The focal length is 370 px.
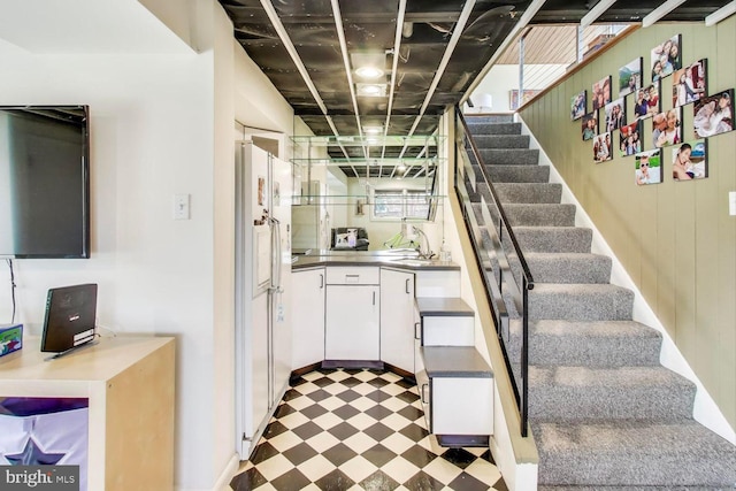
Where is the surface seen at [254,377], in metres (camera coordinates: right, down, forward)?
(-0.64, 0.75, 2.12)

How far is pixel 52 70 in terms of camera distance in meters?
1.74

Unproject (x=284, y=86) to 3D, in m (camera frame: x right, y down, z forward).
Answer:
(-0.67, -1.27, 2.99)

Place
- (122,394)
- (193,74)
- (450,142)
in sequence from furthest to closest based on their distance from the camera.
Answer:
(450,142) → (193,74) → (122,394)

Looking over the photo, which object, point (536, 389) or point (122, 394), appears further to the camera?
point (536, 389)

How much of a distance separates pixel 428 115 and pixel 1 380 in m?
3.58

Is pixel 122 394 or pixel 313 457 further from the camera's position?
pixel 313 457

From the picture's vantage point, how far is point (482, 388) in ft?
6.75

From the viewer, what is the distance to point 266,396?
7.72ft

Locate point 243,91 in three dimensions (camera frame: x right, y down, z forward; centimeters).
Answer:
(-79, -98, 237)

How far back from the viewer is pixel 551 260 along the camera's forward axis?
9.02ft

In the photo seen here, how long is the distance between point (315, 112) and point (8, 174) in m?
2.60

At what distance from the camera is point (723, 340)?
1.84m

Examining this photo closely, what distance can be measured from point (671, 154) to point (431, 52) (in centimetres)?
152

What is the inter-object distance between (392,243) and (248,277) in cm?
263

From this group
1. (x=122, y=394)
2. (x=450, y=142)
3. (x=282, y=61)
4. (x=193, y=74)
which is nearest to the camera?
(x=122, y=394)

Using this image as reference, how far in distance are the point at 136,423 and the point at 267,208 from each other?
1263 mm

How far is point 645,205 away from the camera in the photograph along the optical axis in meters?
2.36

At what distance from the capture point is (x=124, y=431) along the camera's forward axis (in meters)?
1.35

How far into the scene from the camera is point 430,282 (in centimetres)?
294

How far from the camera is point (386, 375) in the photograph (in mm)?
3227

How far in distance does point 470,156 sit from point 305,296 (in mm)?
1976

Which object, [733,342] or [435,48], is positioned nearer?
[733,342]
